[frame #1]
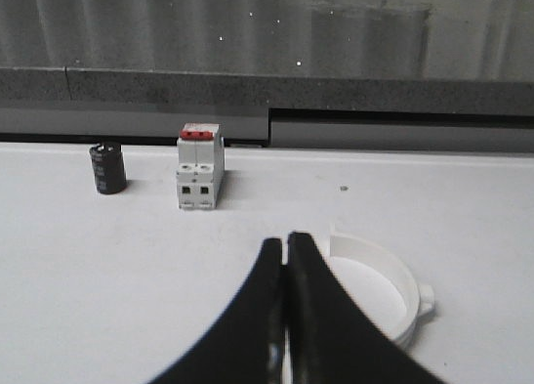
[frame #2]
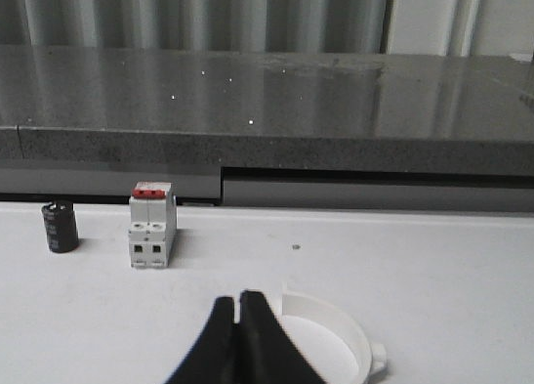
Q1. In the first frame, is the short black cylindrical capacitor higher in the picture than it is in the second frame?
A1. yes

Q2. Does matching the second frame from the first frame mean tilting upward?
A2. yes

